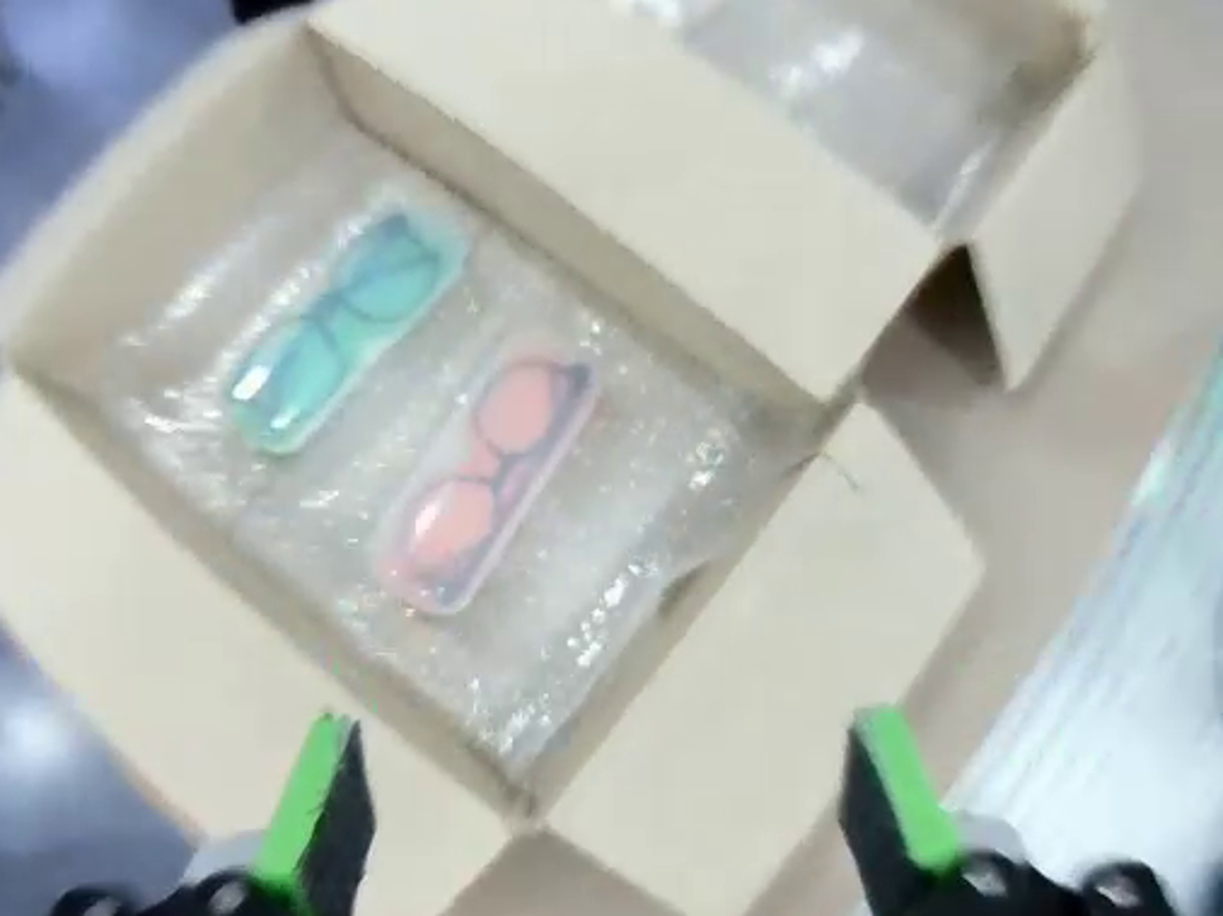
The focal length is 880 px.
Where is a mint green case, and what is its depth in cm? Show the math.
Location: (342, 329)
Endpoints: (242, 435), (433, 230)
Apparent size = sqrt((433 - 242)**2 + (435 - 230)**2) = 280 px
Actual size ~ 16.3 cm
Distance from the camera = focal length * actual size / apparent size = 880 * 16.3 / 280 = 51.2 cm
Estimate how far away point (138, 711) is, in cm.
39.6
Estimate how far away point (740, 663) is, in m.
0.370
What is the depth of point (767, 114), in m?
0.432
